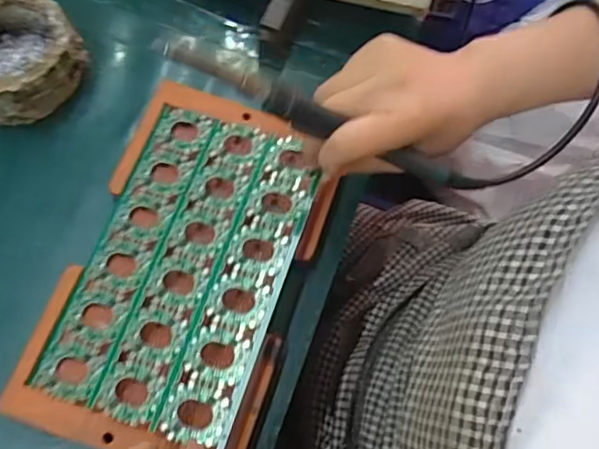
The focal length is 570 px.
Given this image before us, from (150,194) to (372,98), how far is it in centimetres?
15.5

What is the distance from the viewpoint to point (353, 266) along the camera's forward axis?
0.502 metres

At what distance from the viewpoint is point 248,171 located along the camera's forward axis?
375 mm

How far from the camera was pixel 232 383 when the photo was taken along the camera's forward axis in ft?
1.033

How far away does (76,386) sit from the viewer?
31.8 centimetres

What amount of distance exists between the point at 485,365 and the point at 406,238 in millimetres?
297

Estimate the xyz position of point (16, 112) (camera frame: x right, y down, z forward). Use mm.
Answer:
(-193, -76, 387)

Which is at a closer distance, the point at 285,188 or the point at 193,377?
the point at 193,377

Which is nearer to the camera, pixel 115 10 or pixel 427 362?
pixel 427 362

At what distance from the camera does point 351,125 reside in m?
0.311

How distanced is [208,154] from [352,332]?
0.626 feet

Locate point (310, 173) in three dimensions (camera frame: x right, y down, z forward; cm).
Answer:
(0.7, -3.3, 37.0)

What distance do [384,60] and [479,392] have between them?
189 millimetres

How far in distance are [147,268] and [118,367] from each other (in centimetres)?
6.1

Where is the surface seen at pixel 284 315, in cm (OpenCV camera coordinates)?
(-1.0, 6.0, 37.0)

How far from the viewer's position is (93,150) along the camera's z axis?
39.4 centimetres

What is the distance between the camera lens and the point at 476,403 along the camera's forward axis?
225 mm

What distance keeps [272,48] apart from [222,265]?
0.608ft

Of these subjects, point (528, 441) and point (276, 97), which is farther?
point (276, 97)

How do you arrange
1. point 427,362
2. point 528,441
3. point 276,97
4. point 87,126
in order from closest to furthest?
1. point 528,441
2. point 276,97
3. point 427,362
4. point 87,126

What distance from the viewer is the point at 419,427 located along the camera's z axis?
1.066 feet

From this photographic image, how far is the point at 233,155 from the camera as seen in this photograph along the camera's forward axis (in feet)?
1.248

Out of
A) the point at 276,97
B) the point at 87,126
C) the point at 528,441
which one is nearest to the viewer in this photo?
the point at 528,441
